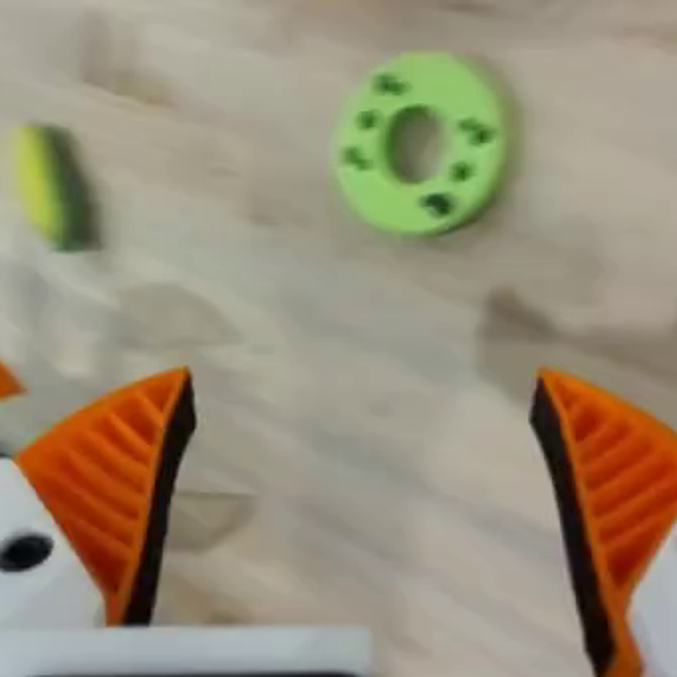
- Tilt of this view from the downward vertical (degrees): 28
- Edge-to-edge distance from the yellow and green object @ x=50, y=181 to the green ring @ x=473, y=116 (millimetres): 191
